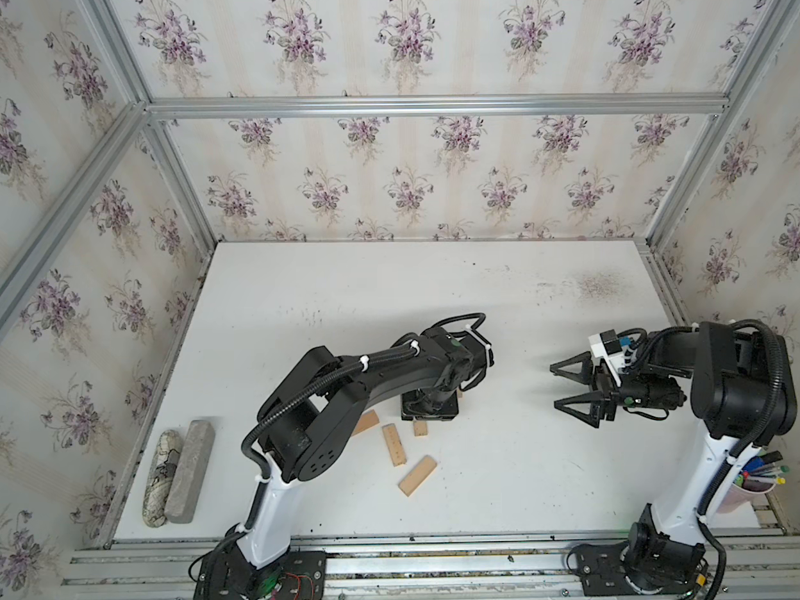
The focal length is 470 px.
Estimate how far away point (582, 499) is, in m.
0.83
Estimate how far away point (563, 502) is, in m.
0.83
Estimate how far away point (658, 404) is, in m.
0.79
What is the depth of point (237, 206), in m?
1.18
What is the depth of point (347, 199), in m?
1.17
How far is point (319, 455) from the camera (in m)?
0.50
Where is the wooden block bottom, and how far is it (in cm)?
(411, 481), 83.9 cm
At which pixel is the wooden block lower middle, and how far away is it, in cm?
(396, 452), 86.5 cm
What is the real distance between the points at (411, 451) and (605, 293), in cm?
60.1
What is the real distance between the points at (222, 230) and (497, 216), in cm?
72.4
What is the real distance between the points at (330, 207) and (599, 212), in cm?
69.9
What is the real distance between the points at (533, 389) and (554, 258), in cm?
38.9
